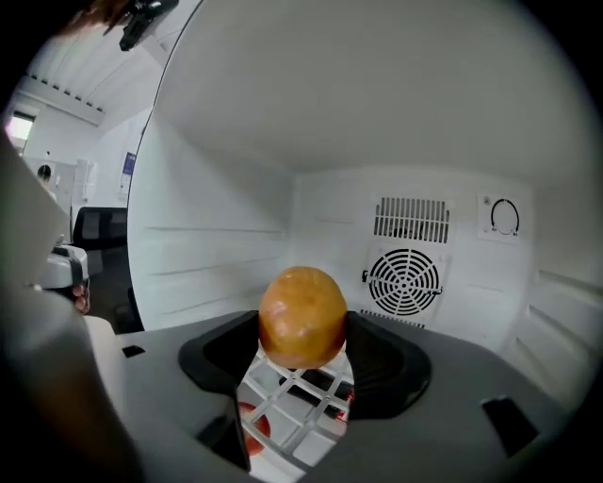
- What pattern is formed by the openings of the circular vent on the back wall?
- Concentric rings crossed by spokes
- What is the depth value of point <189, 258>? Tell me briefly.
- Looks like 117 mm.
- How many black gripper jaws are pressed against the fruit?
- Two
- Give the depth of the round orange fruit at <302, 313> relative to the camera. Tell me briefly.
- Somewhere near 79 mm.
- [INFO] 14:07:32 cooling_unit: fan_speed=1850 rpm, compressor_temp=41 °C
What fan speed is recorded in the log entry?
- 1850 rpm
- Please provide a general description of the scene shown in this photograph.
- A gripper with black jaws holds a round, orange-coloured fruit inside a white compartment that resembles the interior of a refrigerator. Vents are visible on the back wall, and a white grid shelf lies below the fruit. Part of a bright room can be seen to the left.
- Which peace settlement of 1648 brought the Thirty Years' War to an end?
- The Peace of Westphalia
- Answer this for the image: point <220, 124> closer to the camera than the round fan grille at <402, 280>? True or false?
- true
